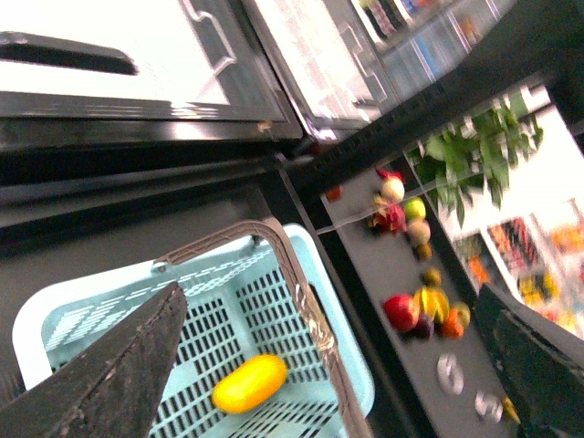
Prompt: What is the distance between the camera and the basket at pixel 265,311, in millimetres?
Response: Close to 631 mm.

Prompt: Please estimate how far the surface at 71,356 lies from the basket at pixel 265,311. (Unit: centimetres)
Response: roughly 29.6 cm

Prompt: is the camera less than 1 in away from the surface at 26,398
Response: No.

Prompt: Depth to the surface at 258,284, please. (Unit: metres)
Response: That's 0.631 m.

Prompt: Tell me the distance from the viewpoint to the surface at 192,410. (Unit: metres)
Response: Close to 0.535 m.

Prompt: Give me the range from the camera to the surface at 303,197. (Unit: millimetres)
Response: 864 mm from the camera.

